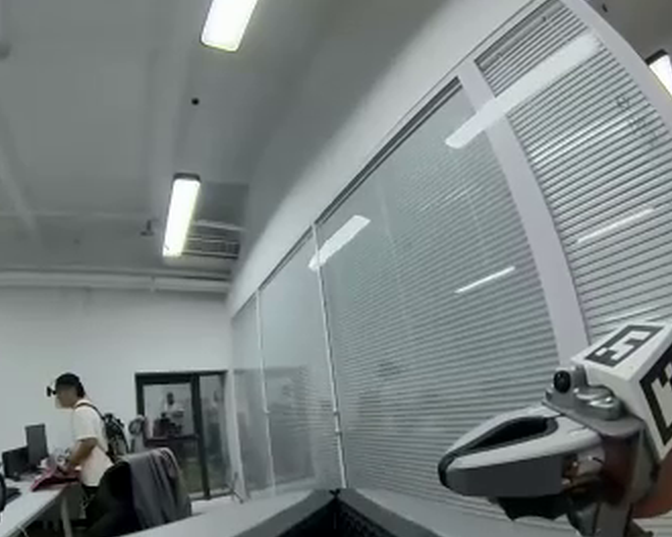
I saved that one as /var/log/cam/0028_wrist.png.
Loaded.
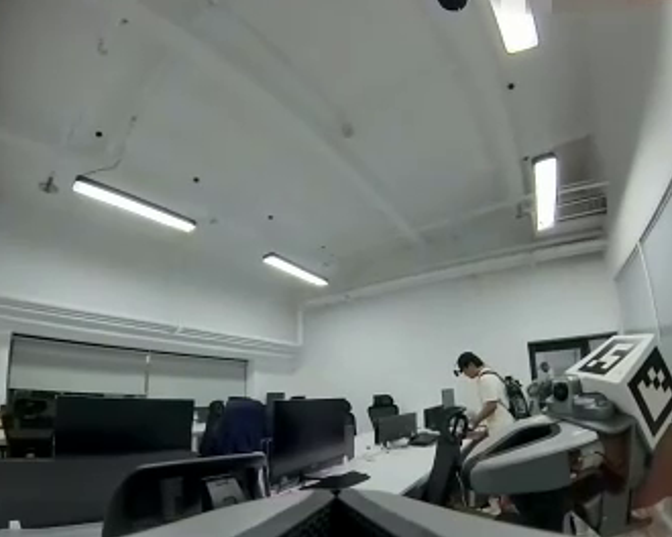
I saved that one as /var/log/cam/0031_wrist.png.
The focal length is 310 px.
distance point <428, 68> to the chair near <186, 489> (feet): 10.5
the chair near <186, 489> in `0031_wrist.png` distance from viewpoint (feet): 1.4
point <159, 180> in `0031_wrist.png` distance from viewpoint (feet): 11.0
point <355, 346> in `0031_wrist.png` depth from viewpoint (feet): 17.4
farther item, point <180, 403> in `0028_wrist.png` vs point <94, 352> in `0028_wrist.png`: point <180, 403> in `0028_wrist.png`
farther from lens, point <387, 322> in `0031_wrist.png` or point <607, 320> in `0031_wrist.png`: point <387, 322> in `0031_wrist.png`
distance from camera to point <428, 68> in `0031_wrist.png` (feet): 8.2
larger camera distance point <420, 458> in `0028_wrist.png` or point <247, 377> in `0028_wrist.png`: point <247, 377> in `0028_wrist.png`
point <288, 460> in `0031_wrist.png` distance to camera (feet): 4.4
